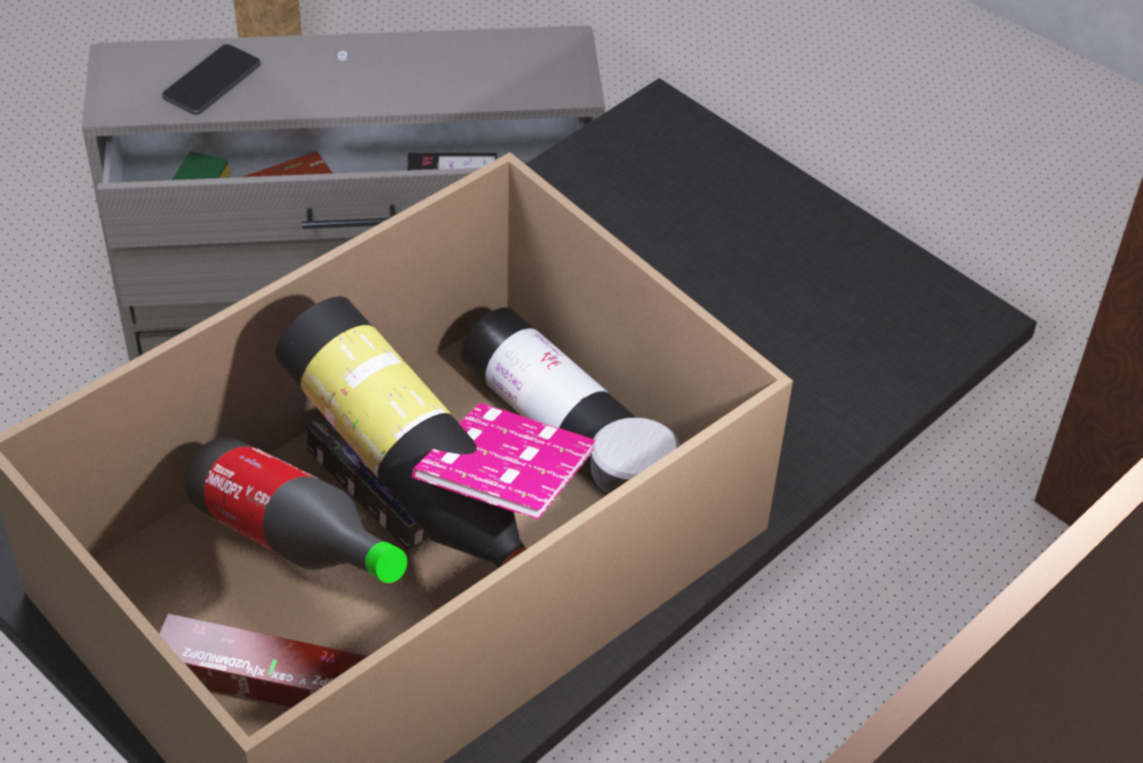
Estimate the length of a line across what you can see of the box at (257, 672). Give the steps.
True size ≈ 5.8 cm
Edge pixels: (252, 698), (265, 635)
Size in pixels = √((265 − 252)² + (698 − 635)²) = 64 px
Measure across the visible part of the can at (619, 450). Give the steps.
True size ≈ 8.5 cm
Edge pixels: (591, 470), (661, 423)
Size in pixels = √((661 − 591)² + (470 − 423)²) = 84 px
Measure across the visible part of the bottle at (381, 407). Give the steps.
True size ≈ 29.9 cm
Edge pixels: (301, 314), (512, 559)
Size in pixels = √((512 − 301)² + (559 − 314)²) = 323 px
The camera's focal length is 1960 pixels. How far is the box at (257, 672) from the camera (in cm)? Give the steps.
Depth = focal length × true size ÷ size in pixels = 1960 × 5.8 ÷ 64 = 177.6 cm
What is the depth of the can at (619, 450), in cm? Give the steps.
Depth = focal length × true size ÷ size in pixels = 1960 × 8.5 ÷ 84 = 198.3 cm
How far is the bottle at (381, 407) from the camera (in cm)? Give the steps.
Depth = focal length × true size ÷ size in pixels = 1960 × 29.9 ÷ 323 = 181.4 cm
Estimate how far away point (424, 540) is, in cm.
191.8
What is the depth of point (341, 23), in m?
3.951
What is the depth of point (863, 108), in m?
3.827
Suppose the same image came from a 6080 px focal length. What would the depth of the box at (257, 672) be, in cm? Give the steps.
Depth = focal length × true size ÷ size in pixels = 6080 × 5.8 ÷ 64 = 551.0 cm
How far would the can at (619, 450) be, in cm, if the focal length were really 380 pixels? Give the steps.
Depth = focal length × true size ÷ size in pixels = 380 × 8.5 ÷ 84 = 38.5 cm
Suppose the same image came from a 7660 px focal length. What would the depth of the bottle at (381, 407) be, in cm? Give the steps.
Depth = focal length × true size ÷ size in pixels = 7660 × 29.9 ÷ 323 = 709.1 cm
